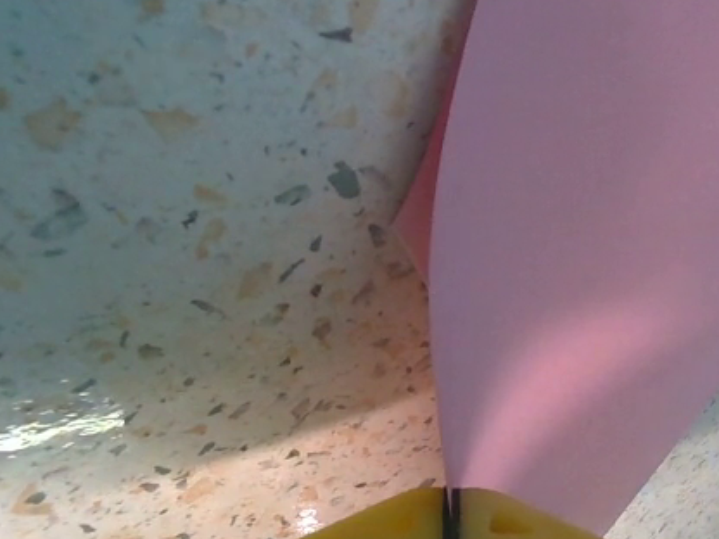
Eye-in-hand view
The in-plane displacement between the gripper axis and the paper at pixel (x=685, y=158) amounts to 3.5 cm to the right and 4.3 cm up.
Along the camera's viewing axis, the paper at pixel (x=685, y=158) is 10.1 cm out.
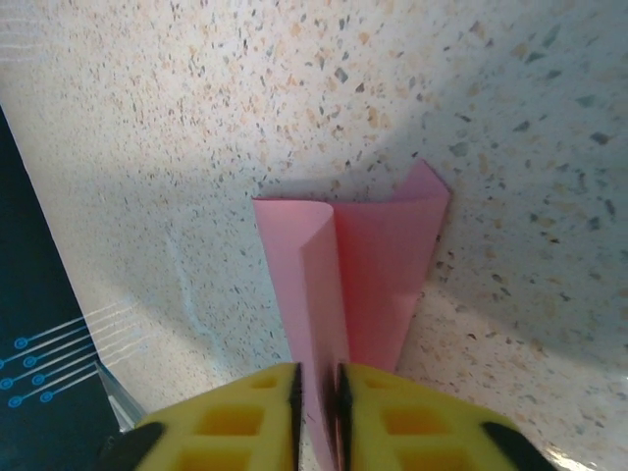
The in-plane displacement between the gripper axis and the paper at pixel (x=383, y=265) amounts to 1.9 cm to the right and 1.4 cm up.
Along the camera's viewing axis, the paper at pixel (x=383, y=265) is 11.6 cm out.
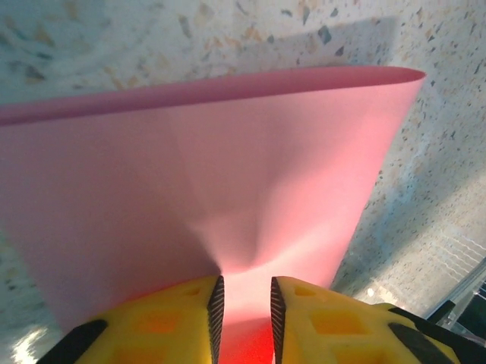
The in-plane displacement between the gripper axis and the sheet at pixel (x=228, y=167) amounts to 0.5 cm to the left and 4.3 cm up.
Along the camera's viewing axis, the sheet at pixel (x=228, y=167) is 7.2 cm out.
